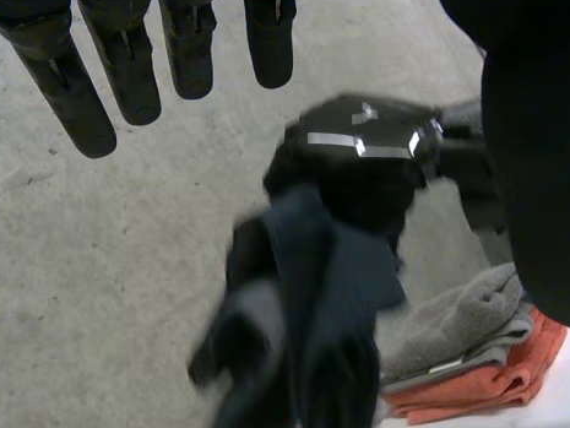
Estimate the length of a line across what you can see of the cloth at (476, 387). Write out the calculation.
Physical size: about 22.1 cm
Edge pixels: (413, 424), (564, 337)
Size in pixels = sqrt((564 - 413)^2 + (424 - 337)^2) = 174 px
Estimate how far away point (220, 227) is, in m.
0.868
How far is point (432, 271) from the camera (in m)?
1.335
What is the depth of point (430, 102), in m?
1.753
